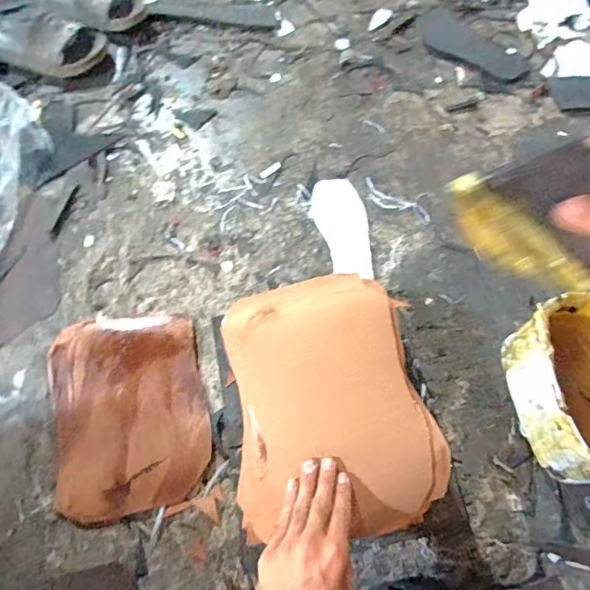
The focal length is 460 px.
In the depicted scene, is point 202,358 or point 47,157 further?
point 47,157

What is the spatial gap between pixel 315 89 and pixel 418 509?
2.444 feet

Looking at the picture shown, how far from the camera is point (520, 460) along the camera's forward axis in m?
0.58

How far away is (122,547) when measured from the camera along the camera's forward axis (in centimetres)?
56.8

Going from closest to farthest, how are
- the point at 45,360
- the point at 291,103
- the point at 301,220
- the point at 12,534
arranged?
the point at 12,534 < the point at 45,360 < the point at 301,220 < the point at 291,103

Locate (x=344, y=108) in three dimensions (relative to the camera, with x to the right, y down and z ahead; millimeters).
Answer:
(94, -352, 876)

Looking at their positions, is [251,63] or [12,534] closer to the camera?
[12,534]

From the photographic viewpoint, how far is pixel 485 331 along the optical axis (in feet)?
2.18

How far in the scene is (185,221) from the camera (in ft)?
2.54

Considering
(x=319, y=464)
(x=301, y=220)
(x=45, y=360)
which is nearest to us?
(x=319, y=464)

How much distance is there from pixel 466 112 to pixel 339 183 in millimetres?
294

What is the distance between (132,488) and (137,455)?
0.132ft

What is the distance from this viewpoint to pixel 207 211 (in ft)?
2.55

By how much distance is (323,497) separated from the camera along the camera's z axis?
0.43m

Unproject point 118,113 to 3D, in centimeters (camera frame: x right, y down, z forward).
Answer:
(-33.3, -34.2, 87.5)

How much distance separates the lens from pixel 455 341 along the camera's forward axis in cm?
66.2

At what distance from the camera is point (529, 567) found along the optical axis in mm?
539

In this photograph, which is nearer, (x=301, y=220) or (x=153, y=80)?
(x=301, y=220)

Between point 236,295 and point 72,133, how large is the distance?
1.498 ft

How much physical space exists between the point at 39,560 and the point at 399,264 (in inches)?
24.40

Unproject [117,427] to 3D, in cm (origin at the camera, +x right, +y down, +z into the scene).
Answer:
(-23.6, 17.7, 62.0)

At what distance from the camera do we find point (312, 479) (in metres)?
0.45

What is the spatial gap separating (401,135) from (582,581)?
70.3cm
